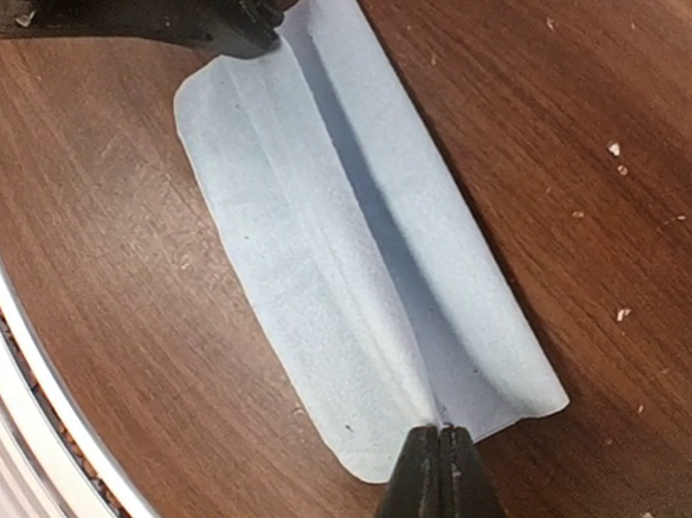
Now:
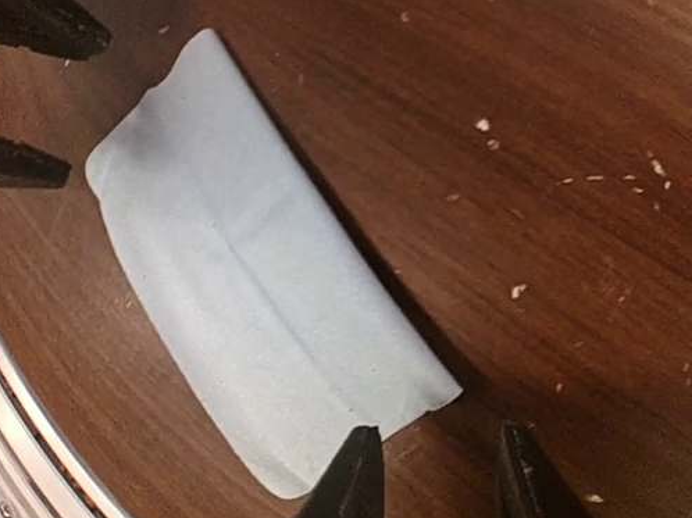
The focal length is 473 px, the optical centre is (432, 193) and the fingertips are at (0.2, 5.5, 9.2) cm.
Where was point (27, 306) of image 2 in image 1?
[46, 244]
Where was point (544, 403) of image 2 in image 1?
[623, 422]
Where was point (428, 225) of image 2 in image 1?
[551, 238]
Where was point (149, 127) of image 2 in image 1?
[257, 67]
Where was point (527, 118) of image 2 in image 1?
[654, 151]
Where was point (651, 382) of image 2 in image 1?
out of view
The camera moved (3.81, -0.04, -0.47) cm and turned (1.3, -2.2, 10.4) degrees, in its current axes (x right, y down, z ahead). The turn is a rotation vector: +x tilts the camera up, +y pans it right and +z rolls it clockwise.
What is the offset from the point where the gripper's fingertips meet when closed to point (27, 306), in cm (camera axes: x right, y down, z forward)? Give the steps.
In image 1: (46, 244)
Lens distortion: too large to triangulate
Estimated depth ≈ 14.0 cm
Right of the camera ≈ -16.6 cm
Down from the camera ≈ 4.6 cm
From the fingertips = (right, down, depth) - fingertips = (-16.6, 4.6, 14.0) - (0.2, 5.5, 9.2) = (-16.8, -0.9, 4.8) cm
Would the fingertips close on that exact spot? no
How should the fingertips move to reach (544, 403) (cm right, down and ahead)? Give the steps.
In image 1: (623, 422)
Lens distortion: too large to triangulate
Estimated depth ≈ 11.2 cm
Right of the camera ≈ 2.9 cm
Down from the camera ≈ 5.4 cm
From the fingertips = (right, down, depth) - fingertips = (2.9, 5.4, 11.2) - (0.2, 5.5, 9.2) = (2.7, -0.1, 2.0) cm
Would the fingertips close on that exact spot? no
